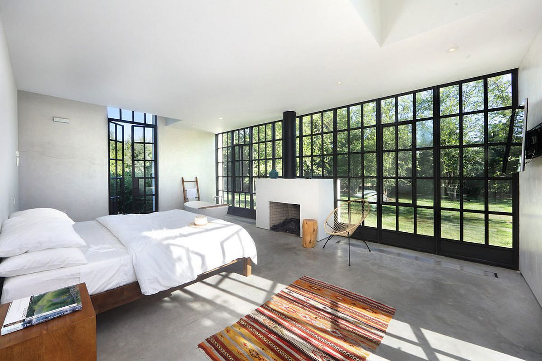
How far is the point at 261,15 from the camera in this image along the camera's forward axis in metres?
2.10

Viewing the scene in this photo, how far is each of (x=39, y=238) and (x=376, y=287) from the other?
3248 mm

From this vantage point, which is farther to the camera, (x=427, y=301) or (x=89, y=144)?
(x=89, y=144)

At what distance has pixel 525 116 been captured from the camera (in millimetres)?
2393

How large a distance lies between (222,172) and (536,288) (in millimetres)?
7011

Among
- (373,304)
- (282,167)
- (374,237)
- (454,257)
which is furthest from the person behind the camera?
(282,167)

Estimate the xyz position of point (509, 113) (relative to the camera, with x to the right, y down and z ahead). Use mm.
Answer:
(3270, -922, 3234)

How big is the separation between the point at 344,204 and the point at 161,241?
3508 mm

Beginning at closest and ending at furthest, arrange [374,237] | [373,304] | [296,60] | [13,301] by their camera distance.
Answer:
1. [13,301]
2. [373,304]
3. [296,60]
4. [374,237]

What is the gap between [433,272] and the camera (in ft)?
10.2

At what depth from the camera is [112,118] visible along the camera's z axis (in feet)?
18.2

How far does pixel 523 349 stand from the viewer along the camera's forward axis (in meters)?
1.76

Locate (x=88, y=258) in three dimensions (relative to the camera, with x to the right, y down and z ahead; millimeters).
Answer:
(-1563, 664, 2020)

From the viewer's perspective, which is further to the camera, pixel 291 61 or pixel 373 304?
pixel 291 61

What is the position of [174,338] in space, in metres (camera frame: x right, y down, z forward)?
(-0.77, 1.26, 1.89)

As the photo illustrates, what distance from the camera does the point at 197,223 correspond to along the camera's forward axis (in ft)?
9.80

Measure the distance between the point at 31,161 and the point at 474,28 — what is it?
22.3 ft

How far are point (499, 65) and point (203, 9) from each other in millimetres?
3678

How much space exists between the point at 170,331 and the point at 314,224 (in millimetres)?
2787

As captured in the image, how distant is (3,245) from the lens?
1.72m

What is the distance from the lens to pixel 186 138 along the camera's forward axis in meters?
7.09

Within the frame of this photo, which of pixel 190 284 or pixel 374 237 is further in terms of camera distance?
pixel 374 237

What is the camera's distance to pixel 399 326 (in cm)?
202
